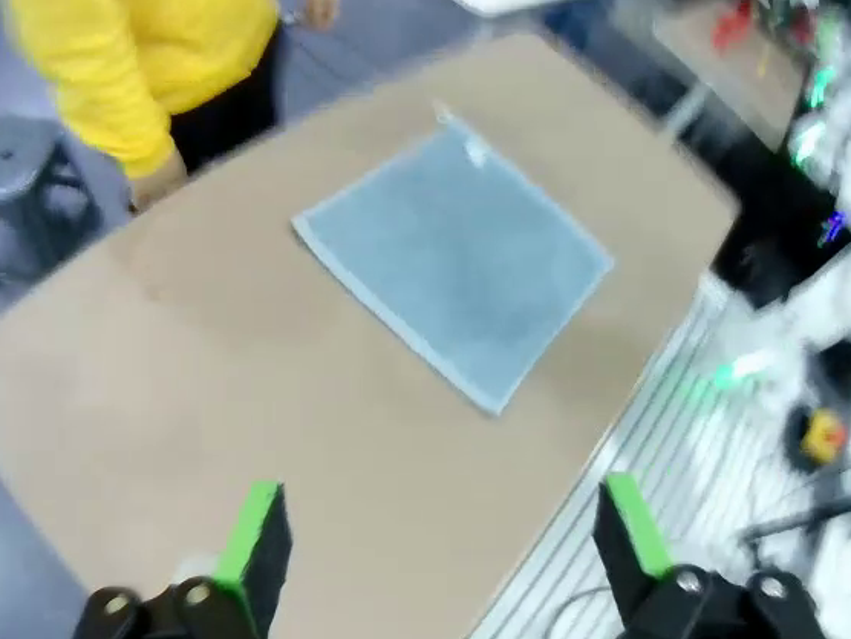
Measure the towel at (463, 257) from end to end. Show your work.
Real size ~ 32.8 cm
Edge pixels: (369, 173), (553, 338)
Apparent size = sqrt((553 - 369)**2 + (338 - 173)**2) = 247 px
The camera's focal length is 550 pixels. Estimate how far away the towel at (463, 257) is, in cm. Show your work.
Distance from the camera = focal length * real size / apparent size = 550 * 32.8 / 247 = 73.0 cm
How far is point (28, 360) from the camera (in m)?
0.478
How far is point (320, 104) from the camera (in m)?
1.818
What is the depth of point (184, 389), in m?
0.530
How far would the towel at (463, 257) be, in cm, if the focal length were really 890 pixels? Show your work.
Distance from the camera = focal length * real size / apparent size = 890 * 32.8 / 247 = 118.2 cm
